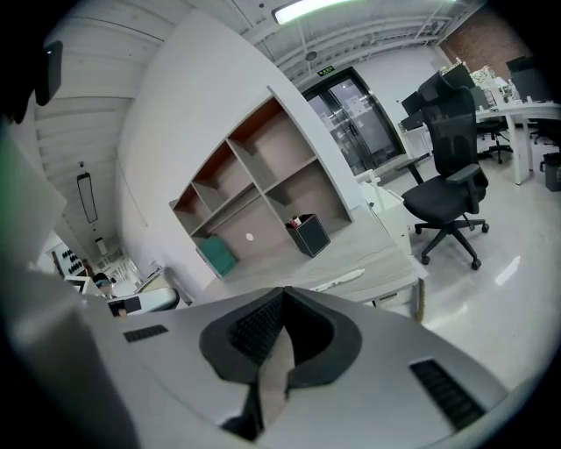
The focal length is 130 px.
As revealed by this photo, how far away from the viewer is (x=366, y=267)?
0.847ft

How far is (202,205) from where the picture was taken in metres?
0.787

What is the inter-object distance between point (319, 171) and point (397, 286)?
0.497 m

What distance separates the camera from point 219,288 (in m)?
0.626

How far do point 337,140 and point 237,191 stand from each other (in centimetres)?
315.2

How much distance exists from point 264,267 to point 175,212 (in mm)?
688

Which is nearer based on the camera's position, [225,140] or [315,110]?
[225,140]

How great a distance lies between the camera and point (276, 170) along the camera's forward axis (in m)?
0.585

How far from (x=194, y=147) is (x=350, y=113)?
133.67 inches

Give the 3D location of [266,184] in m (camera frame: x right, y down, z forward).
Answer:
(-0.076, -0.171, 0.572)

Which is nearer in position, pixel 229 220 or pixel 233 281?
pixel 233 281

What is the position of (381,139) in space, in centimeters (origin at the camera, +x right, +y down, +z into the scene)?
(229.0, -195.7, 238.9)

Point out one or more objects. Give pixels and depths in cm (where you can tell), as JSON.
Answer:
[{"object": "white pen", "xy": [341, 280], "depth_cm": 26.9}, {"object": "pen holder", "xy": [308, 236], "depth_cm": 40.4}, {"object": "black office chair", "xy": [451, 188]}]

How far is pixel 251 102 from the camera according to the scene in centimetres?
48.3

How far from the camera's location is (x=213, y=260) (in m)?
0.756

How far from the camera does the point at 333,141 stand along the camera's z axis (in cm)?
47.8

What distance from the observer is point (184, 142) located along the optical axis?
0.642 metres

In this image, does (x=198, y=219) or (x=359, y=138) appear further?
(x=359, y=138)
